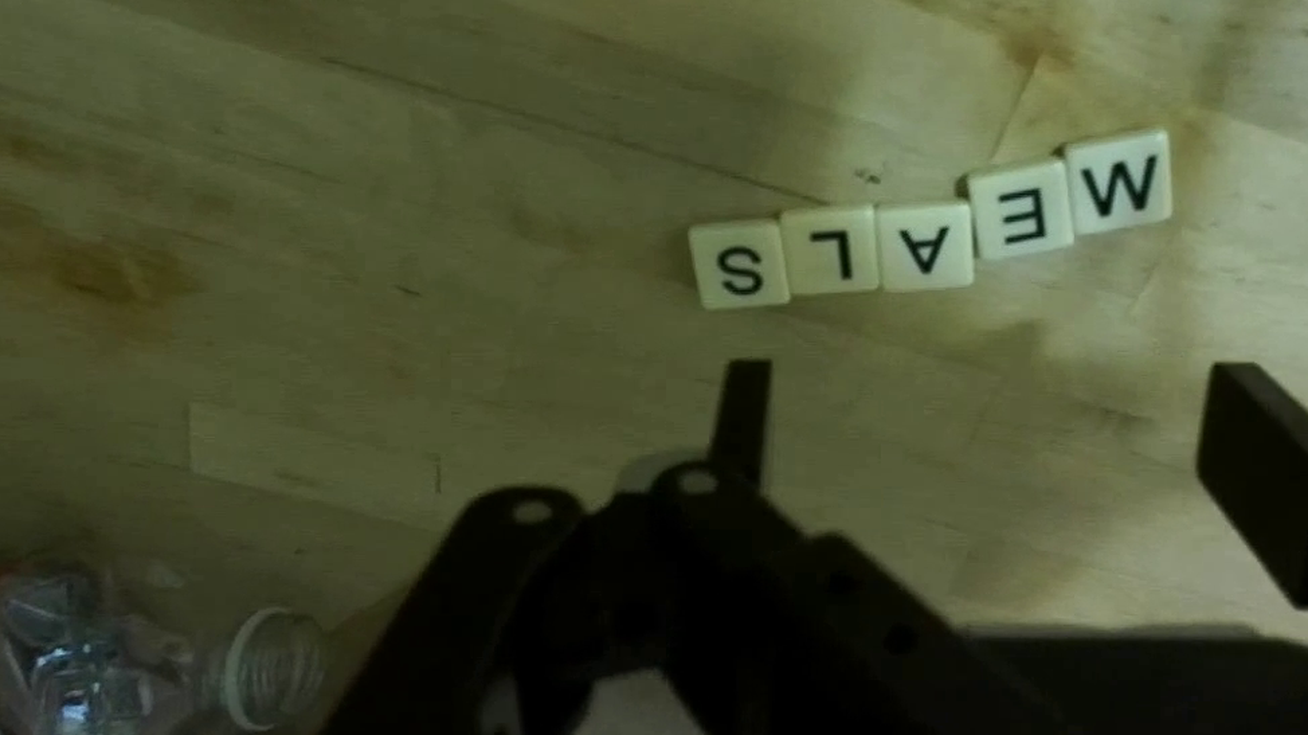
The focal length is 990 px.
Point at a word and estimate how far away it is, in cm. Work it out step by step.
Location: (899, 247)
Edge pixels: (697, 285), (1170, 182)
Span in the image = √((1170 − 697)² + (285 − 182)²) = 484 px
True span ≈ 9.5 cm
Distance = focal length × true span ÷ span in the image = 990 × 9.5 ÷ 484 = 19.4 cm
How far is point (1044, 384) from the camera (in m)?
0.22
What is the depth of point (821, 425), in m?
0.23
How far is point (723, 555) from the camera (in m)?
0.10
